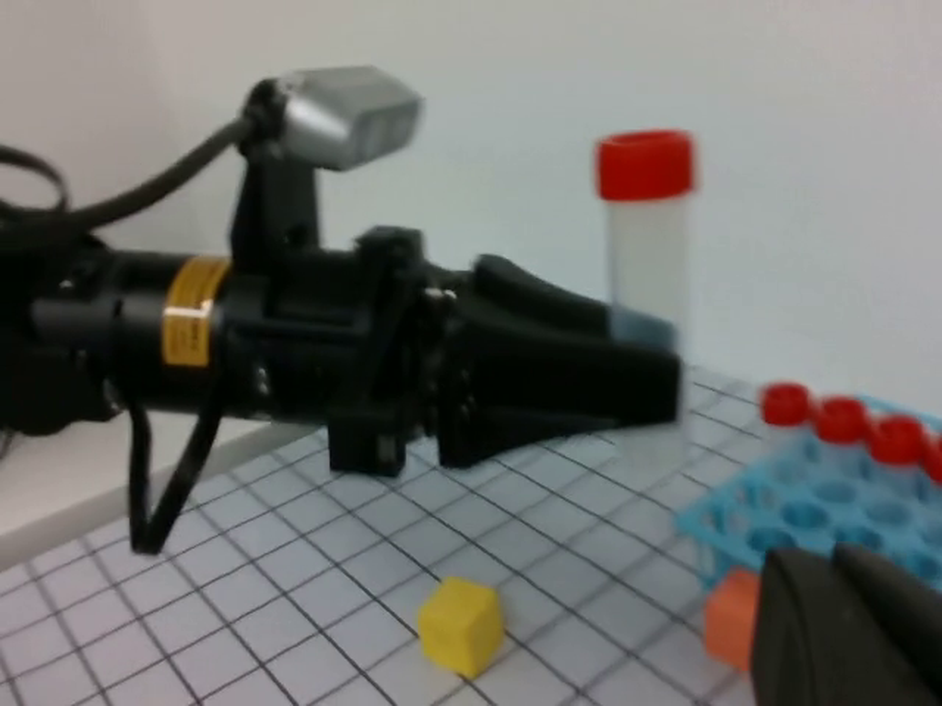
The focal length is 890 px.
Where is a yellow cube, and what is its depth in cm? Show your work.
Position in the image: (461, 627)
Endpoints: (442, 667), (480, 584)
Apparent size = √((480 − 442)² + (667 − 584)²) = 91 px
Actual size ≈ 4.6 cm
Depth = focal length × actual size / apparent size = 890 × 4.6 / 91 = 45.0 cm
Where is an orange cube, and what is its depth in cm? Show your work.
Position in the image: (732, 617)
Endpoints: (723, 663), (736, 568)
Apparent size = √((736 − 723)² + (663 − 568)²) = 96 px
Actual size ≈ 4.9 cm
Depth = focal length × actual size / apparent size = 890 × 4.9 / 96 = 45.4 cm
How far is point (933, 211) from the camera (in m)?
0.542
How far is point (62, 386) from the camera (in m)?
0.288
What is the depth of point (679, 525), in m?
0.482
